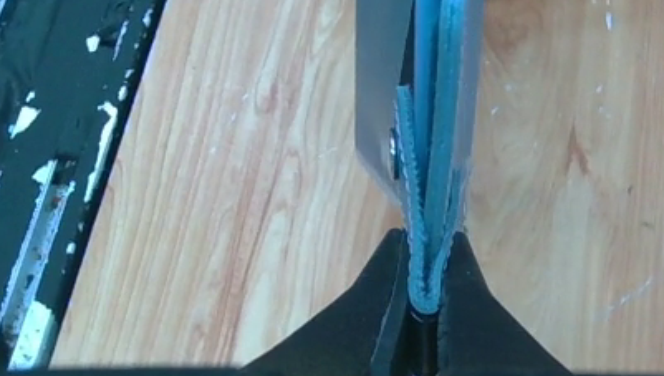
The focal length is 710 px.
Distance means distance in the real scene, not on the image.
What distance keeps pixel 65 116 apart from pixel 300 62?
10.4 centimetres

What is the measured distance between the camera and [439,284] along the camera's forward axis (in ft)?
0.364

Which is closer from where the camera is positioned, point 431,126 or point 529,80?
point 431,126

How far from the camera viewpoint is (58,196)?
0.326 meters

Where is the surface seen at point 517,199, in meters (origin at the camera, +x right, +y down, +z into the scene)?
(0.086, 0.005, 0.319)

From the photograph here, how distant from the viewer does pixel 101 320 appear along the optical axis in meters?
0.313

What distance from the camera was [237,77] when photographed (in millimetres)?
337

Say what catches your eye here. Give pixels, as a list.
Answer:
- blue card holder (421, 47)

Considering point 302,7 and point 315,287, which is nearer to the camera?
point 315,287

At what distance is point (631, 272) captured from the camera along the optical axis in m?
0.310

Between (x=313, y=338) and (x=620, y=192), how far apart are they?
0.265 metres

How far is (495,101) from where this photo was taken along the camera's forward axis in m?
0.331

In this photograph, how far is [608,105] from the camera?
0.329 meters

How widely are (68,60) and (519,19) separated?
210 mm

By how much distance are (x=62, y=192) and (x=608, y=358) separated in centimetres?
24.7

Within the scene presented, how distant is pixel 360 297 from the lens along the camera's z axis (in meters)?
0.109

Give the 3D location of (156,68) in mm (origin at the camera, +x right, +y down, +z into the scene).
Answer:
(-77, -54, 339)

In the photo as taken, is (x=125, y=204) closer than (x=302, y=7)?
Yes
